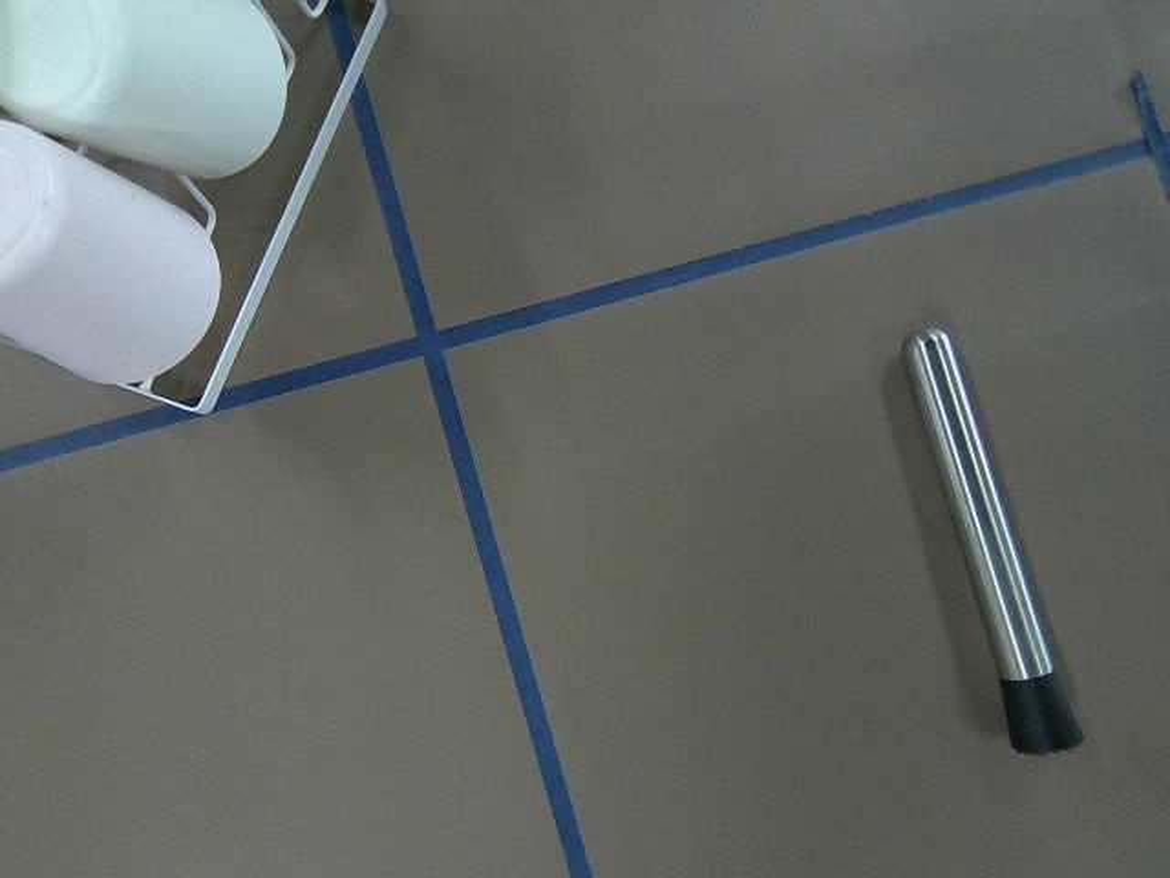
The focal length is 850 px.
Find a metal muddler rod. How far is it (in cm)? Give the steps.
Pixel: (1042, 723)
Edge pixels: (915, 334), (1050, 750)
Span in pixels = √((1050 − 915)² + (750 − 334)²) = 437 px
Real span ≈ 20.7 cm
Distance = focal length × real span / span in pixels = 850 × 20.7 / 437 = 40.3 cm
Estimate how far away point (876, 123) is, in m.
0.445
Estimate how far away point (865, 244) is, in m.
0.439
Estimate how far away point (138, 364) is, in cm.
31.4
